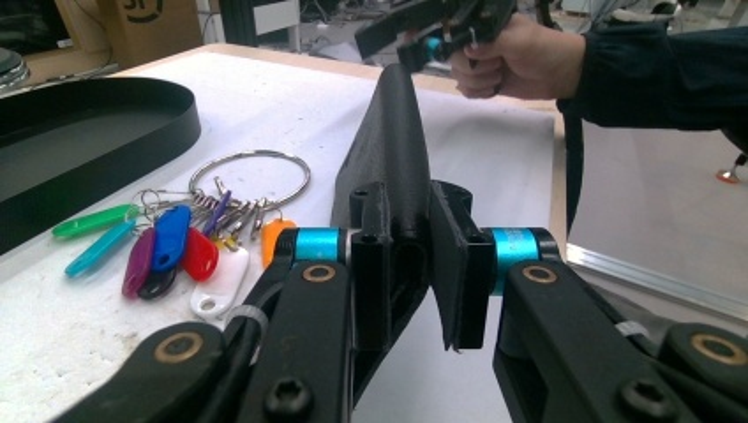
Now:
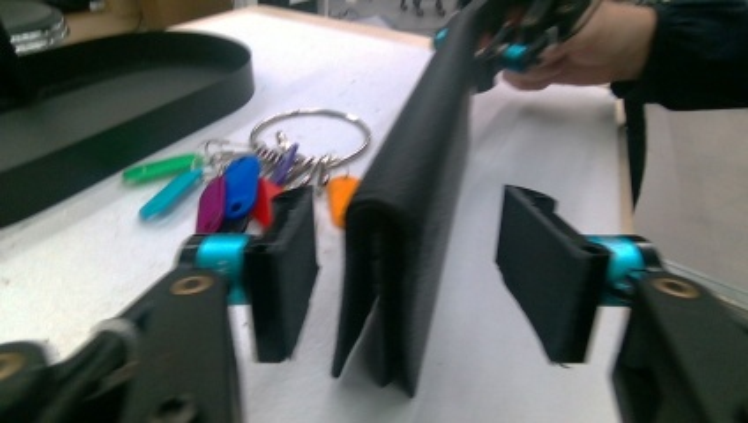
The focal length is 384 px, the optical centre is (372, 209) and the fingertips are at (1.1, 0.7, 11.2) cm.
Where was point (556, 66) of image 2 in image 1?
[496, 73]
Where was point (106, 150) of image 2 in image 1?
[40, 206]
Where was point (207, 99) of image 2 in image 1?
[149, 146]
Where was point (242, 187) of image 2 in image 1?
[172, 238]
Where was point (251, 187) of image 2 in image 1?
[180, 238]
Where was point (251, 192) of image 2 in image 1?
[180, 243]
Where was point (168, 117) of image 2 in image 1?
[108, 166]
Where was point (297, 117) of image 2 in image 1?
[240, 159]
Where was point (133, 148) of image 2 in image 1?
[68, 202]
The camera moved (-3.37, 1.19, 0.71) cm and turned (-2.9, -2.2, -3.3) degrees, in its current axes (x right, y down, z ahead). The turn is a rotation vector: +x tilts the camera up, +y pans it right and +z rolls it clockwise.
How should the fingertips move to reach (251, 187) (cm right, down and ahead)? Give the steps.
In image 1: (180, 238)
Lens distortion: small
With the camera's turn undone = (180, 238) rotated by (2.9, 2.2, 3.3) degrees = (198, 208)
Disparity in x = 198 − 251 = -53 px
Pixels from centre = 198 − 372 = -174 px
Depth = (focal length × move right − pixels from centre × move ahead) ÷ disparity = (384 × (-3.37) − (-174) × 0.71) ÷ (-53) = (-1294.08 − (-123.54)) ÷ (-53) = -1170.54 ÷ (-53) = 22.1 cm
Right of the camera = (x − centre x) × depth ÷ focal length = (251 − 372) × 22.1 ÷ 384 = -7.0 cm
Down from the camera = (y − centre y) × depth ÷ focal length = (187 − 209) × 22.1 ÷ 384 = -1.3 cm
Offset = (right, down, depth) − fingertips = (-7.0, -1.3, 22.1) − (1.1, 0.7, 11.2) = (-8.1, -2.0, 10.9) cm
Between the fingers? no
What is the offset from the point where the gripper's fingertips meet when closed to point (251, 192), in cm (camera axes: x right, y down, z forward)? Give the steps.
In image 1: (180, 243)
Lens distortion: small
With the camera's turn undone = (180, 243) rotated by (2.9, 2.2, 3.3) degrees = (197, 213)
Disparity in x = 197 − 251 = -54 px
Pixels from centre = 197 − 372 = -175 px
Depth = (focal length × move right − pixels from centre × move ahead) ÷ disparity = (384 × (-3.37) − (-175) × 0.71) ÷ (-54) = (-1294.08 − (-124.25)) ÷ (-54) = -1169.83 ÷ (-54) = 21.7 cm
Right of the camera = (x − centre x) × depth ÷ focal length = (251 − 372) × 21.7 ÷ 384 = -6.8 cm
Down from the camera = (y − centre y) × depth ÷ focal length = (192 − 209) × 21.7 ÷ 384 = -1.0 cm
Offset = (right, down, depth) − fingertips = (-6.8, -1.0, 21.7) − (1.1, 0.7, 11.2) = (-7.9, -1.7, 10.5) cm
Between the fingers? no
